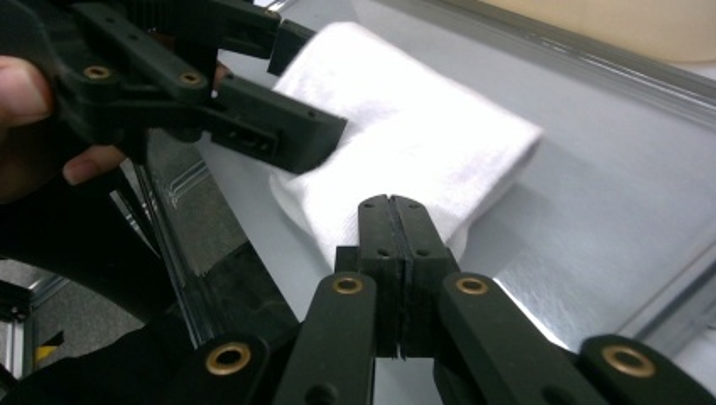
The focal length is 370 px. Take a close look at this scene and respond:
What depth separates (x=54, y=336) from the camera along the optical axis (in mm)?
1071

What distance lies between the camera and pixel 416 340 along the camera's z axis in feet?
0.24

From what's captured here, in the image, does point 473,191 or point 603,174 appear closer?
point 473,191

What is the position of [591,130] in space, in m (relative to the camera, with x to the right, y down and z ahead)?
(0.090, -0.027, 0.139)

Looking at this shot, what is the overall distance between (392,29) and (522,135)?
147mm

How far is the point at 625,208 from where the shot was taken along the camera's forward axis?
11.9 centimetres

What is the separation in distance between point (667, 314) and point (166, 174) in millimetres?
224

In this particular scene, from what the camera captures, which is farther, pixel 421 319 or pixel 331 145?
pixel 331 145

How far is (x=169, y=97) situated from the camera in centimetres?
10.6

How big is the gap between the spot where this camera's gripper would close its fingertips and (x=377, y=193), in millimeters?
11

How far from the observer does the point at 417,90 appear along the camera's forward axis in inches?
4.40

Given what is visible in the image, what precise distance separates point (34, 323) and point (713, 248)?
1553 mm

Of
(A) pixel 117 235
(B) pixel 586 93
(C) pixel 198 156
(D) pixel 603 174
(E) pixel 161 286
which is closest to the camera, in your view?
(D) pixel 603 174

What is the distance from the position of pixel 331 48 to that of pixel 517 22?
0.367 feet

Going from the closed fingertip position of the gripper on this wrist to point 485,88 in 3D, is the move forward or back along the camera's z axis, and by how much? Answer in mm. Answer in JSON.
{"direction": "forward", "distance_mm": 55}

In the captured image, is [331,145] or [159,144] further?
[159,144]

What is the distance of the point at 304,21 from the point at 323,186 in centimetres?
19.2

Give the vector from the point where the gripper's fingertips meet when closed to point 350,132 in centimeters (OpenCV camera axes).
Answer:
(-1.1, -2.9, 0.3)

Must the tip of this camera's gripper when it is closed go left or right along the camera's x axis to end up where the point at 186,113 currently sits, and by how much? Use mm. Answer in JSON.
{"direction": "left", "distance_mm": 55}

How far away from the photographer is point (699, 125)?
127 millimetres

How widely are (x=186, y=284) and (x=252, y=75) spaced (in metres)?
0.14

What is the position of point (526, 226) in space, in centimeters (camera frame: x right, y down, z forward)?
(5.8, 0.9, 12.6)

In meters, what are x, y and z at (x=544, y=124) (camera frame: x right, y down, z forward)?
(0.076, -0.032, 0.147)

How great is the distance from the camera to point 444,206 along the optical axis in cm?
10.2

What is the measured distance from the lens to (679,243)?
107 millimetres

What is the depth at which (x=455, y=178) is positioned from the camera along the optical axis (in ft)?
0.34

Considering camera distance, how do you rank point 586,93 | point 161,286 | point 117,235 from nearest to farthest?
point 586,93
point 117,235
point 161,286
